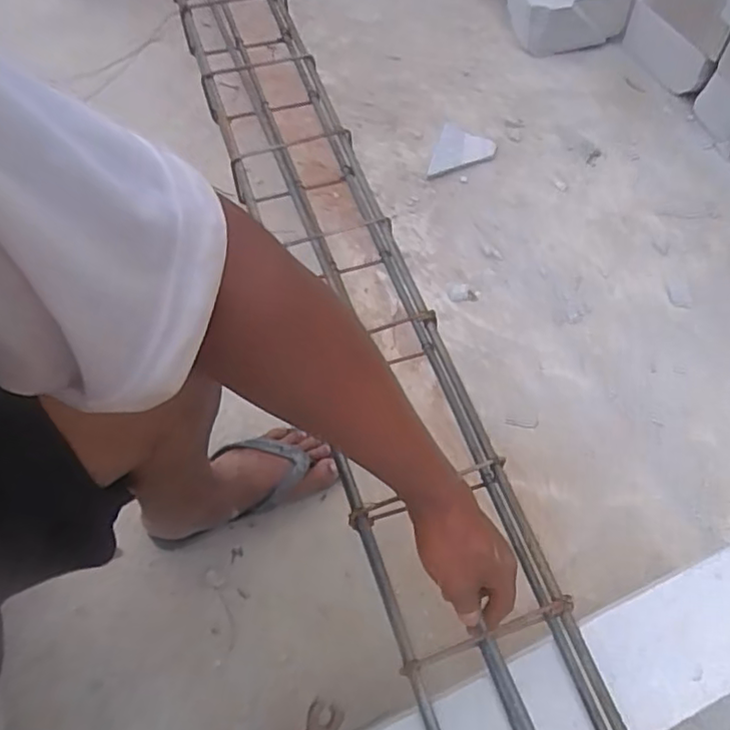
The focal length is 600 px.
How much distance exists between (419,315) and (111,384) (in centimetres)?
37.4

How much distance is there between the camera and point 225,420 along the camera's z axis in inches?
33.67

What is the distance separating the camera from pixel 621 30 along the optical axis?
4.072 feet

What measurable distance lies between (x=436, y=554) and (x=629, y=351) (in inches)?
24.10

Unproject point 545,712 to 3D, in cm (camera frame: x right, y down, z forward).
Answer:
(15.7, 29.8, 48.9)

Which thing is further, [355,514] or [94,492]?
[355,514]

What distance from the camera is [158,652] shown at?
724 mm

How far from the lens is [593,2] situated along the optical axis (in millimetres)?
1187

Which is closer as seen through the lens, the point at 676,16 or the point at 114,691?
the point at 114,691

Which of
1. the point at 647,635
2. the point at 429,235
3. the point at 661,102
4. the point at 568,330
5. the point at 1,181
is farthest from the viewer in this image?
the point at 661,102

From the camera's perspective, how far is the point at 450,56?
4.263 ft

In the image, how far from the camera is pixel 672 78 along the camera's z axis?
1202 mm

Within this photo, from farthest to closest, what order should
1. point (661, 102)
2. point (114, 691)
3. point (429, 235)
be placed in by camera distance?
point (661, 102)
point (429, 235)
point (114, 691)

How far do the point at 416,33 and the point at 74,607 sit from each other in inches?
49.43

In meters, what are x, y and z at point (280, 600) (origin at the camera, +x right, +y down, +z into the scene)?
(-0.098, 0.292, 0.744)

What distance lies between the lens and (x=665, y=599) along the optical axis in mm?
529

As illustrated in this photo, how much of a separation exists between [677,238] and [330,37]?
2.897 feet

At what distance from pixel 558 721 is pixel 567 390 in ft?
1.586

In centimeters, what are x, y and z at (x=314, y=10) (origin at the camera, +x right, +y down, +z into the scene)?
(-10.2, -80.0, 139.0)

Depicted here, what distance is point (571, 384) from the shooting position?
869 millimetres

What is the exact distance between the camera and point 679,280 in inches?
38.04

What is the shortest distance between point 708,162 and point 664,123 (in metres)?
0.154

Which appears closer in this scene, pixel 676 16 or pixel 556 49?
pixel 676 16
